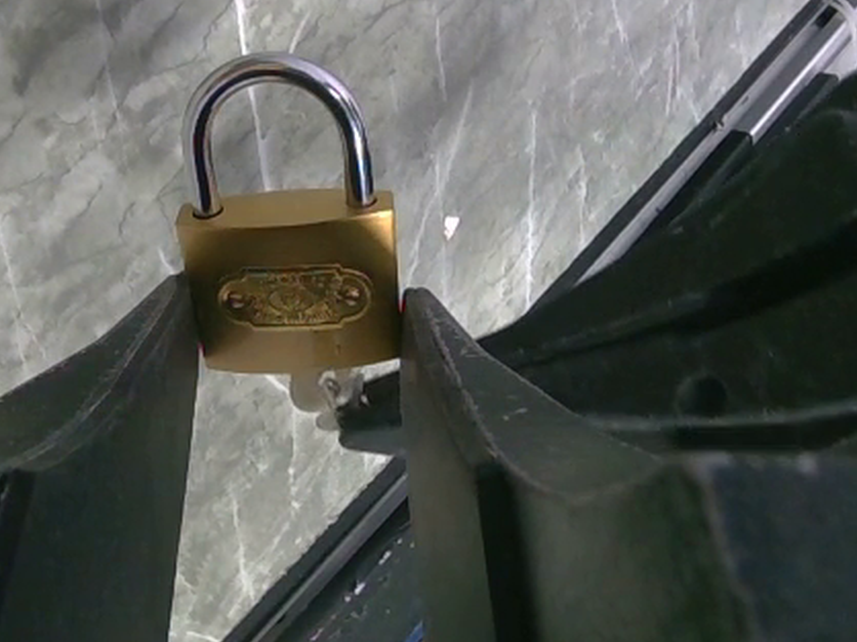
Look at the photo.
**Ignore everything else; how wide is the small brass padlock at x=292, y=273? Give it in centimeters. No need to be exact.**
4 centimeters

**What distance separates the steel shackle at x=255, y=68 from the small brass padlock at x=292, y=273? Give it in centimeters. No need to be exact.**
3 centimeters

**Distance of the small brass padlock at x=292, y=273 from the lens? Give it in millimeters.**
134 millimeters

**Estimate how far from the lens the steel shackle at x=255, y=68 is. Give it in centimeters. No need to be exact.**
12 centimeters

